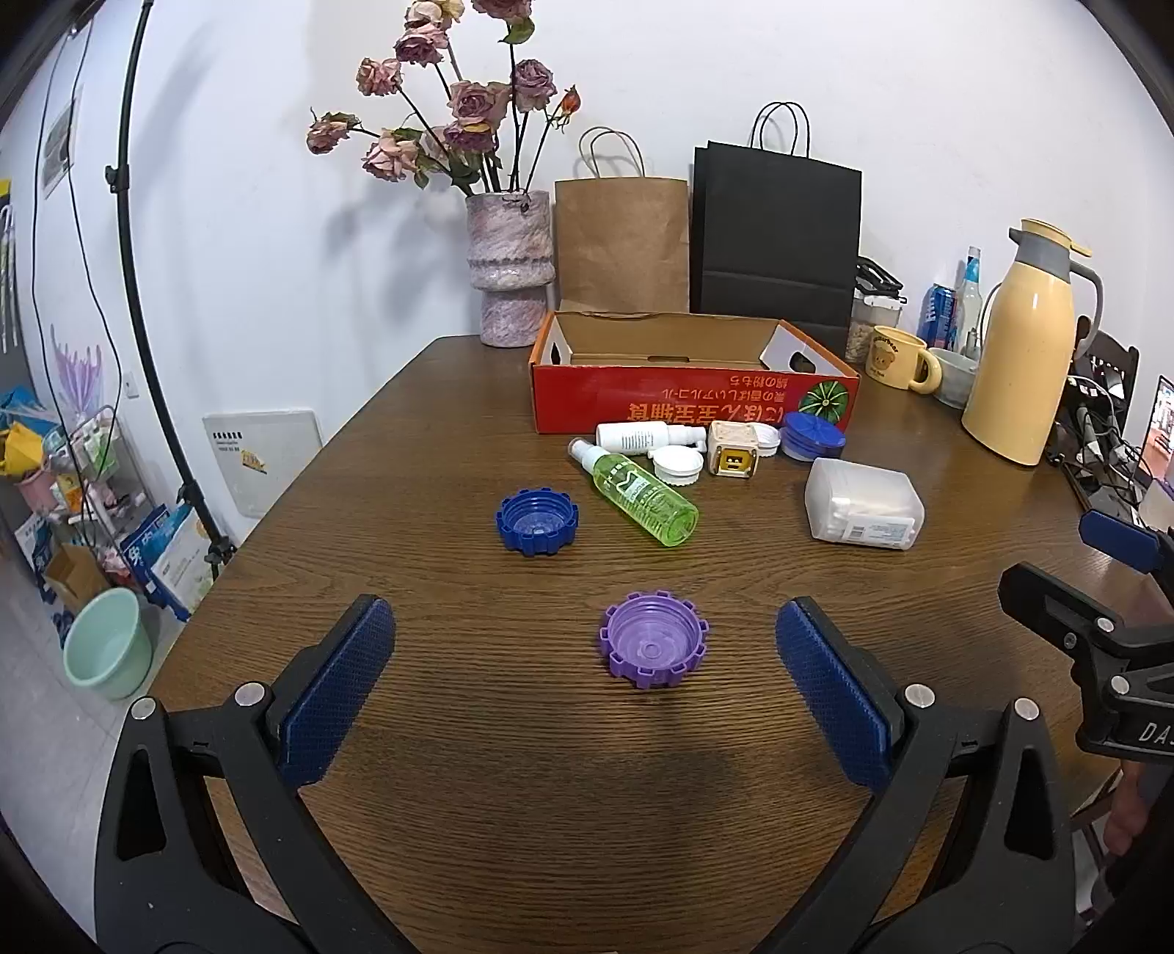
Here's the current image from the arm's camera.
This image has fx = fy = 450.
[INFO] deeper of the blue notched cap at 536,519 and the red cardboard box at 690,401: The red cardboard box
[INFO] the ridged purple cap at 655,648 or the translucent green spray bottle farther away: The translucent green spray bottle
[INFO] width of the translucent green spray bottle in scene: 1.2 inches
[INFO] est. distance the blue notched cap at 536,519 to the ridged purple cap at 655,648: 4.9 inches
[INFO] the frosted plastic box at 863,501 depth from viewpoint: 10.6 inches
